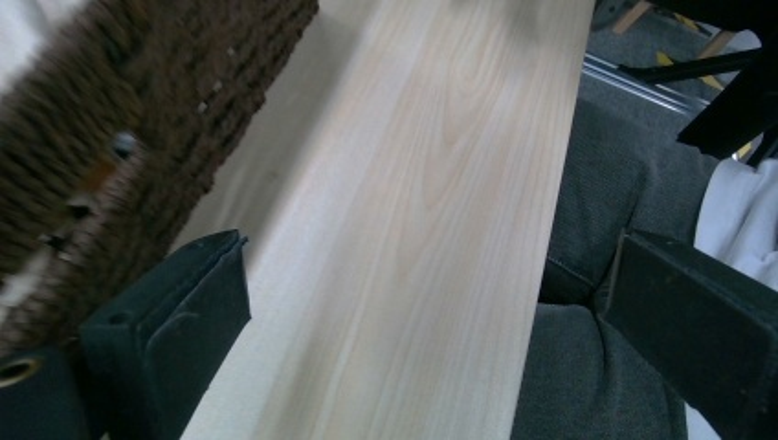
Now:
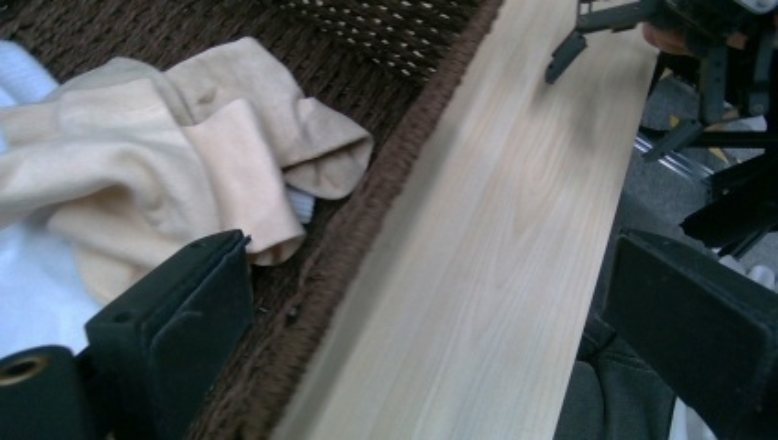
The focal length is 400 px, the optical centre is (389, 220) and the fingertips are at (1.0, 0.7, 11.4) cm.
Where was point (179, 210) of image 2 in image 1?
out of view
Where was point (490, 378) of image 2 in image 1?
[426, 323]
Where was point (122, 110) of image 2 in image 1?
out of view
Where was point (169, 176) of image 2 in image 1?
out of view
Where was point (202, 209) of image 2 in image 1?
out of view
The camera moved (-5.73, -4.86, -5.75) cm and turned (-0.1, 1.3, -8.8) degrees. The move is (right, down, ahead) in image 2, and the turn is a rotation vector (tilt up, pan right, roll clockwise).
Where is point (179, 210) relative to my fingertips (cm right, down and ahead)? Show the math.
Same point in image 1: out of view, so can't triangulate
Depth ~ 19.1 cm
Right of the camera = (x - centre x) * depth / focal length = (179 - 389) * 19.1 / 400 = -10.0 cm
Down from the camera = (y - centre y) * depth / focal length = (210 - 220) * 19.1 / 400 = -0.5 cm
From the fingertips = (right, down, depth) - fingertips = (-10.0, -0.5, 19.1) - (1.0, 0.7, 11.4) = (-11.0, -1.2, 7.7) cm
Is that point where the fingertips would close? no
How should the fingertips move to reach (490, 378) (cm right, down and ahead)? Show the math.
Same point in image 1: (426, 323)
Lens distortion: small
With the camera's turn undone = (426, 323) rotated by (0.1, -1.3, 8.8) degrees = (401, 326)
Parallax in x = 401 - 490 = -89 px
Pixels from centre = 401 - 389 = 12 px
Depth = (focal length * move right - pixels from centre * move ahead) / parallax = (400 * (-5.73) - 12 * (-5.75)) / (-89) = (-2292 - (-69)) / (-89) = -2223 / (-89) = 25.0 cm
Right of the camera = (x - centre x) * depth / focal length = (490 - 389) * 25.0 / 400 = 6.3 cm
Down from the camera = (y - centre y) * depth / focal length = (378 - 220) * 25.0 / 400 = 9.9 cm
From the fingertips = (right, down, depth) - fingertips = (6.3, 9.9, 25.0) - (1.0, 0.7, 11.4) = (5.3, 9.2, 13.6) cm
Is that point where the fingertips would close? no
